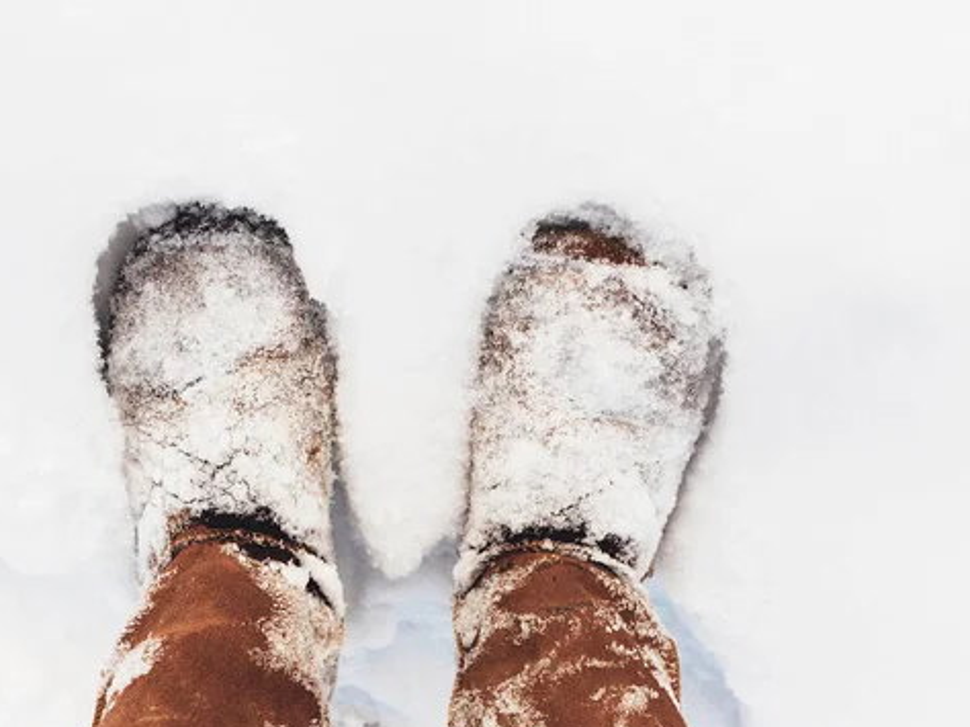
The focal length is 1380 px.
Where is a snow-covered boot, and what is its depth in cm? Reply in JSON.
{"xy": [222, 388], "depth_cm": 61.7}
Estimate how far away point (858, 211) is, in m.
0.580
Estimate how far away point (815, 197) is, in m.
0.581
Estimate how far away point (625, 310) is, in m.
0.631
